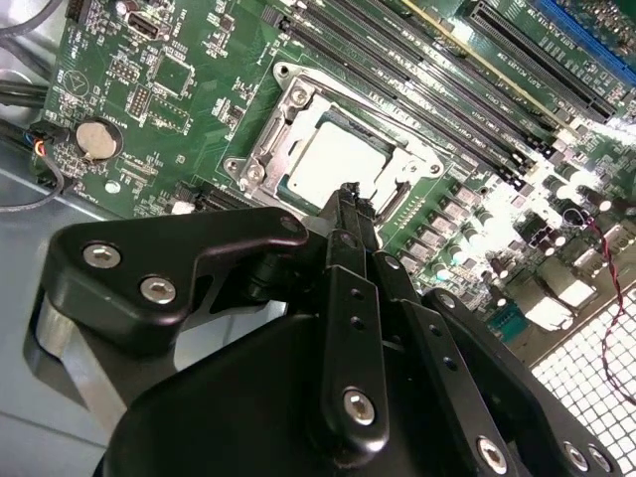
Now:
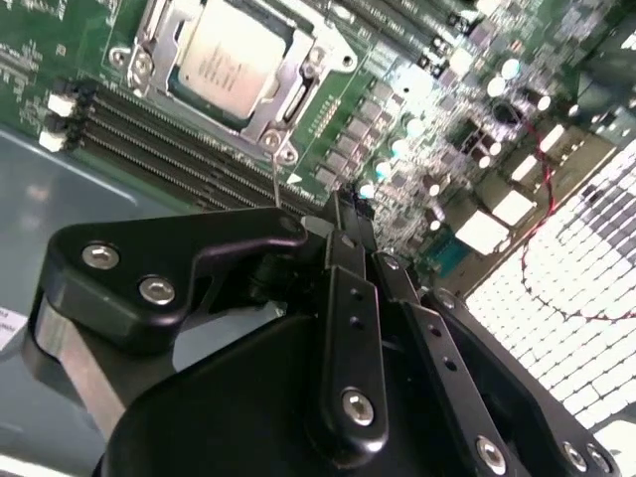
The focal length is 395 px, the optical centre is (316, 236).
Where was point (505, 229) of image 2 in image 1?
[566, 308]
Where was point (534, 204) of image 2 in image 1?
[593, 288]
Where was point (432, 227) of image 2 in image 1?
[499, 303]
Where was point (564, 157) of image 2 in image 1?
[621, 249]
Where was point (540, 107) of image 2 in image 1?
[601, 208]
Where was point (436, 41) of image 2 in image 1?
[514, 154]
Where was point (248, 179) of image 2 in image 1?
hidden
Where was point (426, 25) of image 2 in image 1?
[505, 141]
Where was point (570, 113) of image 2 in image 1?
[628, 213]
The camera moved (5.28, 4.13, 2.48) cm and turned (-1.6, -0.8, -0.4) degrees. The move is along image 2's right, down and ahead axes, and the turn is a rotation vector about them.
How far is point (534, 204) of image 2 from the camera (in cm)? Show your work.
In image 1: (593, 288)
Lens distortion: small
Corrected for the turn = (593, 288) rotated by (1.6, 0.8, 0.4) degrees = (600, 279)
Shift in y = 279 - 204 = 75 px
Pixels from centre = 279 - 236 = 43 px
Depth = (focal length × move down - pixels from centre × move ahead) / shift = (395 × 4.13 - 43 × 2.48) / 75 = (1631.35 - 106.64) / 75 = 1524.71 / 75 = 20.3 cm
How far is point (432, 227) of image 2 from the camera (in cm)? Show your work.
In image 1: (499, 303)
Lens distortion: small
Corrected for the turn = (499, 303) rotated by (1.6, 0.8, 0.4) degrees = (504, 293)
Shift in x = 504 - 432 = 72 px
Pixels from centre = 504 - 316 = 188 px
Depth = (focal length × move right - pixels from centre × move ahead) / shift = (395 × 5.28 - 188 × 2.48) / 72 = (2085.6 - 466.24) / 72 = 1619.36 / 72 = 22.5 cm
